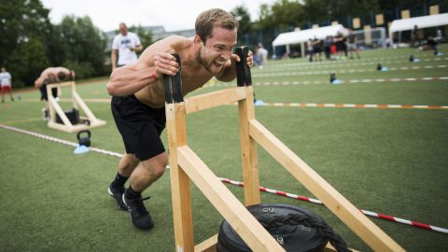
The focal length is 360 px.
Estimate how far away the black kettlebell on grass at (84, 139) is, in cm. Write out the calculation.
Edges: (86, 129), (86, 146)
Real span ~ 27.6 cm
Span in pixels = 146 - 129 = 17 px
Distance = focal length * real span / span in pixels = 360 * 27.6 / 17 = 584.5 cm
